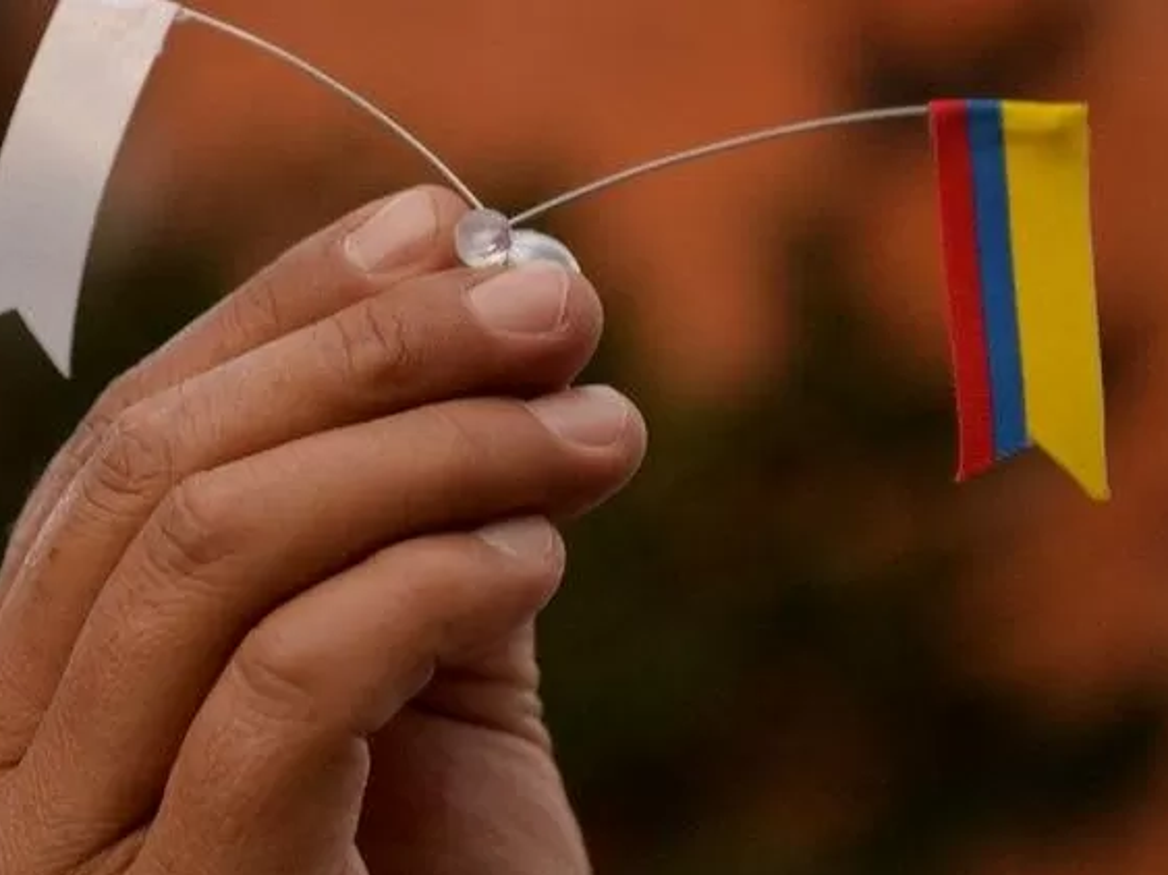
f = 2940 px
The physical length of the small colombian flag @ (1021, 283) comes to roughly 1.8 inches.
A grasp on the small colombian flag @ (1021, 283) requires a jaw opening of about 0.6 inches.
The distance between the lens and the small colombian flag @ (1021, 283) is 13.1 inches.
